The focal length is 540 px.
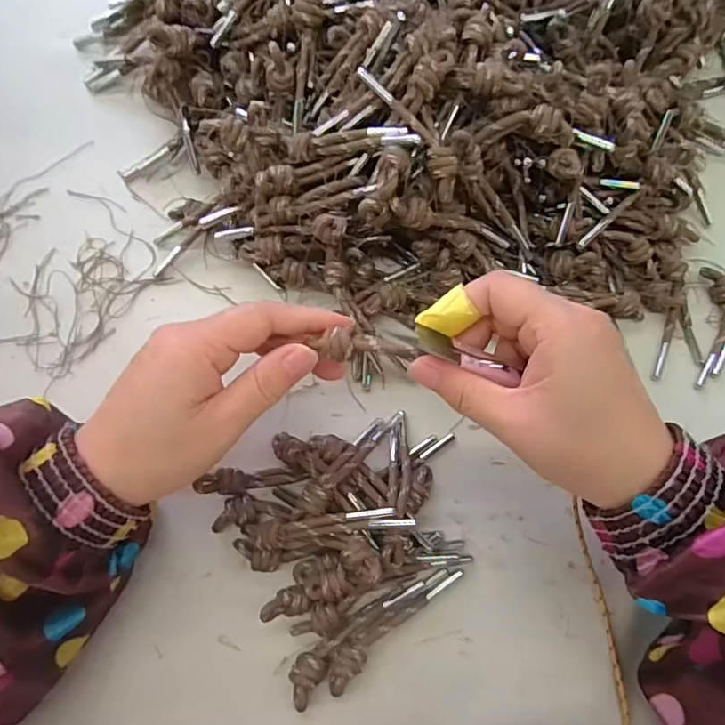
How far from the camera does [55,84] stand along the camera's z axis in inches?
20.63

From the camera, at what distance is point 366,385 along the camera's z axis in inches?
12.99

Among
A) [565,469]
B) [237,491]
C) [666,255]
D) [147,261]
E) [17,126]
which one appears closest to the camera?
[565,469]

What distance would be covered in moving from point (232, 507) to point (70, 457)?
3.35 inches

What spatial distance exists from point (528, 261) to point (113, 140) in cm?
29.1

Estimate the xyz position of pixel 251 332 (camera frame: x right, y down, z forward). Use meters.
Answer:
(-0.048, -0.011, 0.250)

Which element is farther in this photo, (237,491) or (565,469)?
(237,491)

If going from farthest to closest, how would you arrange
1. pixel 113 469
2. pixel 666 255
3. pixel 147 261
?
pixel 147 261
pixel 666 255
pixel 113 469

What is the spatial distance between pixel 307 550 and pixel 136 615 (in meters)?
0.09

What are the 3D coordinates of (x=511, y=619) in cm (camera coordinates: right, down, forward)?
(8.1, 14.1, 27.3)

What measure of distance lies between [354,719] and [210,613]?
9.4 centimetres

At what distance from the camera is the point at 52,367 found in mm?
341

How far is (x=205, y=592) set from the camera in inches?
11.41

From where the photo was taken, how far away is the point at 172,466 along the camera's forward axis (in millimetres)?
237

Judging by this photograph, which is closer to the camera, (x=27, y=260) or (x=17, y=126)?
(x=27, y=260)

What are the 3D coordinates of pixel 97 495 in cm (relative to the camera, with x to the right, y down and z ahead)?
(-10.9, 5.8, 23.2)

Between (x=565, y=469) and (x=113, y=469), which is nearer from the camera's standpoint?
(x=565, y=469)

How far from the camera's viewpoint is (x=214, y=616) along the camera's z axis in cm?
28.5

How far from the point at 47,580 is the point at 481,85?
0.31m

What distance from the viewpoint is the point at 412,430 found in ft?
1.04

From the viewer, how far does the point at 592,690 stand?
25.6 centimetres

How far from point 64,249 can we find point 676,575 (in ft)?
1.27

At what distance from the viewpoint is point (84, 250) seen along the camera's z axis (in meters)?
0.37
